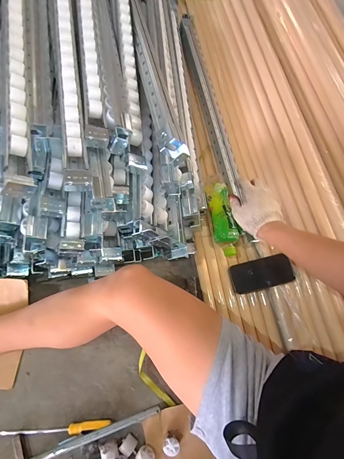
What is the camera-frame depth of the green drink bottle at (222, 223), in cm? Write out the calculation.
Opposite edges: (213, 180), (233, 256)
True span across the line of sight ≈ 20.8 cm
Span in the image = √((233 - 213)² + (256 - 180)²) = 79 px
Focal length ≈ 270 px
Depth = focal length × true span / span in the image = 270 × 20.8 / 79 = 71.1 cm
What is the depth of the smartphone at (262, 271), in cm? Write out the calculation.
Opposite edges: (231, 282), (292, 266)
True span across the line of sight ≈ 15.9 cm
Span in the image = √((292 - 231)² + (282 - 266)²) = 63 px
Depth = focal length × true span / span in the image = 270 × 15.9 / 63 = 68.1 cm
